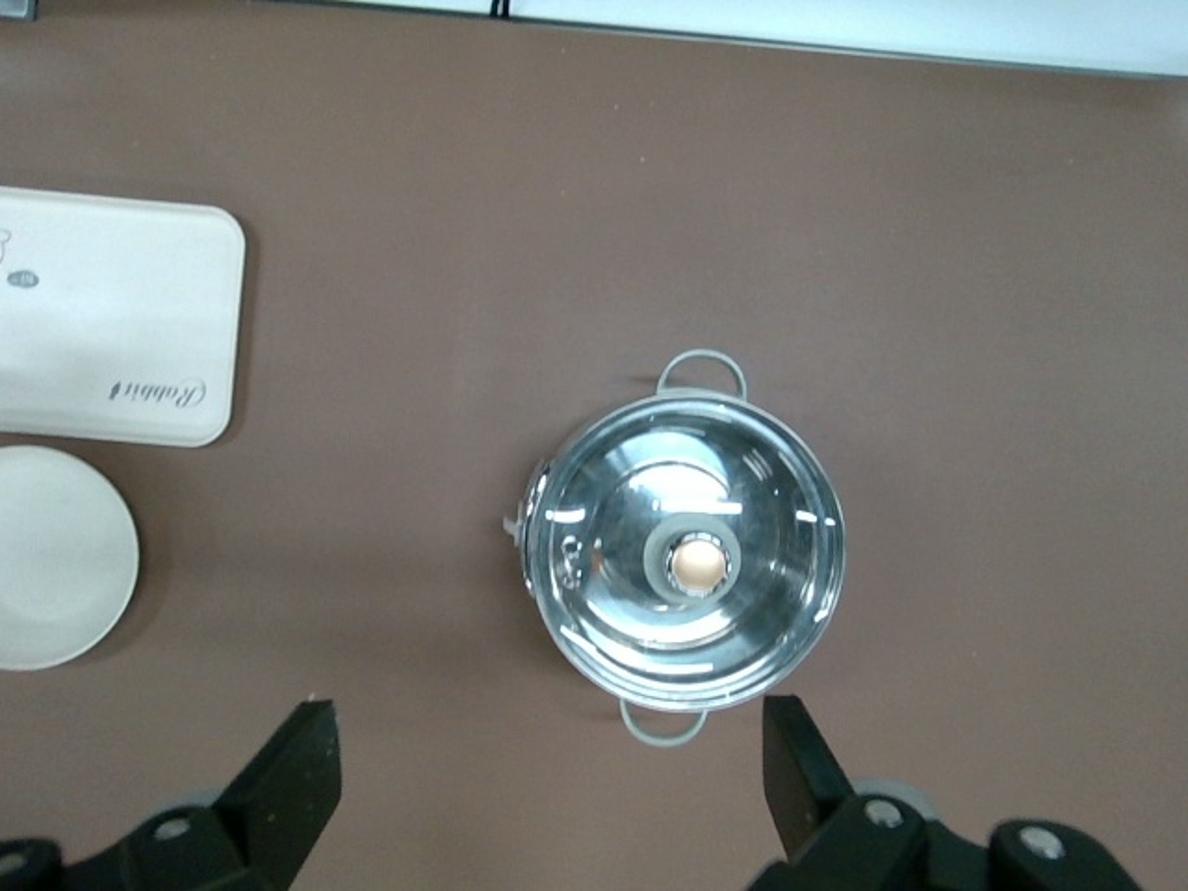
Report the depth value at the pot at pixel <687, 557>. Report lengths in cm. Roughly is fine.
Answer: Estimated at 50 cm.
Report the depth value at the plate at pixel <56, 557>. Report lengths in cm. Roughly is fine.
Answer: Estimated at 65 cm.
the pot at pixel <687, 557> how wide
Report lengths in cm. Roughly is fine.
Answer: 25 cm wide.
